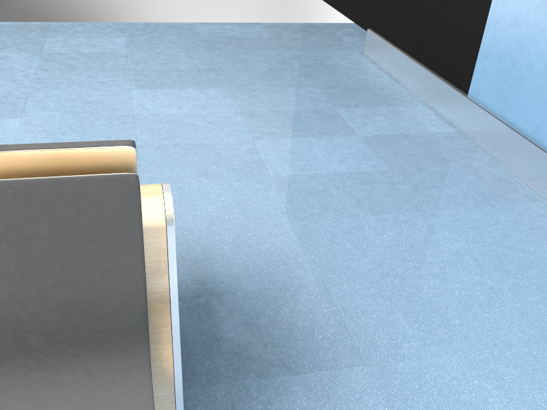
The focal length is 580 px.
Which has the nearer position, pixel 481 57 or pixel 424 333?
pixel 424 333

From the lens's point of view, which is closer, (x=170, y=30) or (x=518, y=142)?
(x=518, y=142)

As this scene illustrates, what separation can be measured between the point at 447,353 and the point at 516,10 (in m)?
2.31

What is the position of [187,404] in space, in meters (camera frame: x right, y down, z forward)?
(-0.29, 0.67, 1.93)

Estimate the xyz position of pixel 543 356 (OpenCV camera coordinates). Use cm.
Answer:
(104, 58, 226)

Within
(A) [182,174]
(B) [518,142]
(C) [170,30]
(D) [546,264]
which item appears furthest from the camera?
(C) [170,30]

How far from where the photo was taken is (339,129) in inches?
158

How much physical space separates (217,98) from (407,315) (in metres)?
2.53

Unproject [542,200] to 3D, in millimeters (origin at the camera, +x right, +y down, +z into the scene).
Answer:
(1531, -24, 3337)

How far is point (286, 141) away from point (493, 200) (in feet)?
4.32

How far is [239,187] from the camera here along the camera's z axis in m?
3.22

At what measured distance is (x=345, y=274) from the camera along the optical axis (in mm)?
2608

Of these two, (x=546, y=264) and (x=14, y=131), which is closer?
(x=546, y=264)

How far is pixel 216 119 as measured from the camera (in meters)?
4.02

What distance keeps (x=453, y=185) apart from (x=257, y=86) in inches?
74.6

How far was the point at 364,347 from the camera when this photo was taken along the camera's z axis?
2222 mm

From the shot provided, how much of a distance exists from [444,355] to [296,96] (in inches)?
108

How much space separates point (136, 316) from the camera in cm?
149

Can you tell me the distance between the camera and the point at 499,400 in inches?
80.8

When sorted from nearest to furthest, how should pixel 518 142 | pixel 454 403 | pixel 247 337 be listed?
pixel 454 403, pixel 247 337, pixel 518 142

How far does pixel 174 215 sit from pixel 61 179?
1547mm

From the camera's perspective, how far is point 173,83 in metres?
4.58

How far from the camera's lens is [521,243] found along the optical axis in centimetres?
293
